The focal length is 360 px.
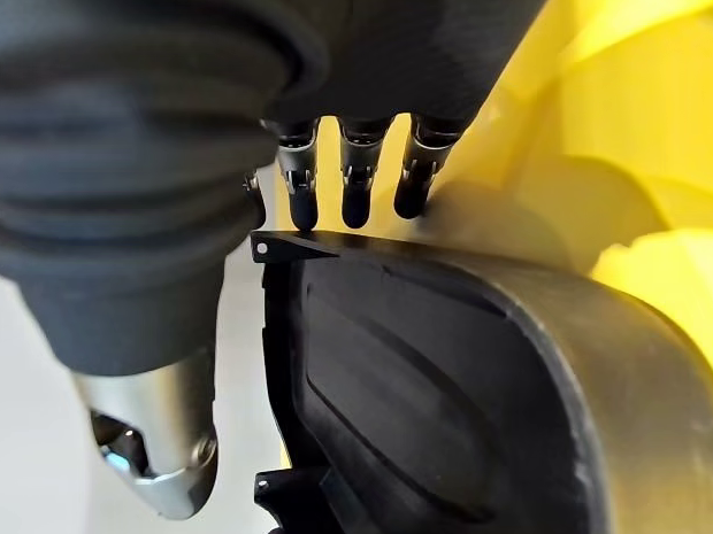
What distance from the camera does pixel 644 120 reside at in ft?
0.293

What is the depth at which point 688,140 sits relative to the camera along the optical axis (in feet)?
0.271

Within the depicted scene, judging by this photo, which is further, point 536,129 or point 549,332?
point 536,129

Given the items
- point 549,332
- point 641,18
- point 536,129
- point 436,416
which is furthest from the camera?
point 436,416

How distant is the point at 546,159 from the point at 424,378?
9.8 cm

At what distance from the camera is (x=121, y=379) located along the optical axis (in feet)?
0.202

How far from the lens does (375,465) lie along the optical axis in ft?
0.663

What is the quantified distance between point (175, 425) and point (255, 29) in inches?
2.86

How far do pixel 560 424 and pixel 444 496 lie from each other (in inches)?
2.90

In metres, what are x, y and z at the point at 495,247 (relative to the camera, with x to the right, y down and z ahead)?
(0.048, -0.007, 0.131)

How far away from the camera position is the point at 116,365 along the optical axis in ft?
0.195

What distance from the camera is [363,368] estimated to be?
20.1 cm

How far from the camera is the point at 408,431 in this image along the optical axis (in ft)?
0.567

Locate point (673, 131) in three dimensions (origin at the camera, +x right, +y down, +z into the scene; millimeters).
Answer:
(70, -30, 85)

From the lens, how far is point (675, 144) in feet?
0.277

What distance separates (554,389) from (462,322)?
3.6 cm

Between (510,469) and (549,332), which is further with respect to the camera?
(510,469)

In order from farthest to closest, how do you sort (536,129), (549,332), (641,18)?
(536,129), (641,18), (549,332)

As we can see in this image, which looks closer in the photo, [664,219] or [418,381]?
[664,219]

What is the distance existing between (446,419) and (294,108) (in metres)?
0.133

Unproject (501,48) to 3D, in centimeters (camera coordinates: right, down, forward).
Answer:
(2.7, -4.1, 7.1)

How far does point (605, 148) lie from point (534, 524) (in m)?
0.118

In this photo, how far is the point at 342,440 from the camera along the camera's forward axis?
23.7 cm
